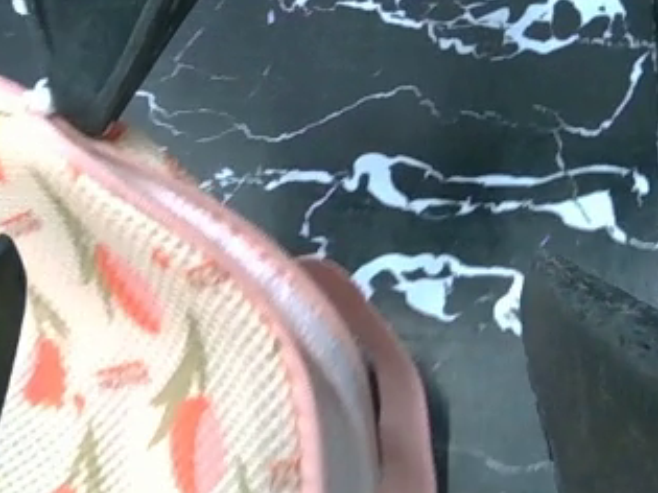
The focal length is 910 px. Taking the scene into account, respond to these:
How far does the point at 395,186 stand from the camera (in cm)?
33.2

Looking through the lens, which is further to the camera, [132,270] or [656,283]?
[656,283]

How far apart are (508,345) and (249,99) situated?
0.453ft

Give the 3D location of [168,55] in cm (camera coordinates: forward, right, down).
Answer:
(37.2, -6.8, -8.1)

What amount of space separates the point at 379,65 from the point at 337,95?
2.0 centimetres

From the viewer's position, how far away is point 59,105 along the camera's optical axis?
218 mm

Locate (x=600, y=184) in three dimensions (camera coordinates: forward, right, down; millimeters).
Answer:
(316, 93, -22)

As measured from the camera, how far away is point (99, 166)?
218 mm

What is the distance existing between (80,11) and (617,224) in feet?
0.636

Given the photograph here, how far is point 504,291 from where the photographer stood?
12.31 inches

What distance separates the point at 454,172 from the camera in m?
0.329

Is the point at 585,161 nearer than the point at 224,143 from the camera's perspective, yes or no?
Yes

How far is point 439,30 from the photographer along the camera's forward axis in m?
0.347

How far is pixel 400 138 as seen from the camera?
13.29 inches

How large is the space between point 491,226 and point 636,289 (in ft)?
0.168

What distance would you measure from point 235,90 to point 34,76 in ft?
0.311

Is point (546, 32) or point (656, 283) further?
point (546, 32)

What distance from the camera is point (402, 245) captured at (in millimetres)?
325

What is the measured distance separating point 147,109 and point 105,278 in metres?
0.148

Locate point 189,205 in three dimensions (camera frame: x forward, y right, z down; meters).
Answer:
(0.214, -0.033, -0.010)

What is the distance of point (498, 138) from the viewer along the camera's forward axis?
32.9cm

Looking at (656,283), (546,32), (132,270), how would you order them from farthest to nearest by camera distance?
1. (546,32)
2. (656,283)
3. (132,270)

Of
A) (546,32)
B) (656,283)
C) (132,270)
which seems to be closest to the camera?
(132,270)
